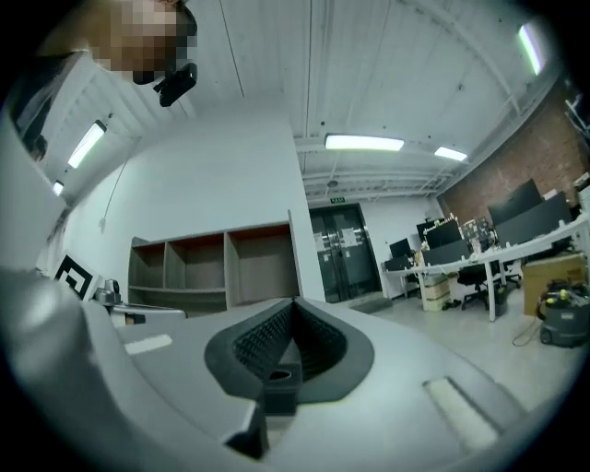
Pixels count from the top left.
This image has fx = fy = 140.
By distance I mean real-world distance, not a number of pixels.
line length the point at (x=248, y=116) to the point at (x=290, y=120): 80 centimetres
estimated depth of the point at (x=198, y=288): 55 centimetres
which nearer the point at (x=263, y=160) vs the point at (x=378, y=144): the point at (x=263, y=160)
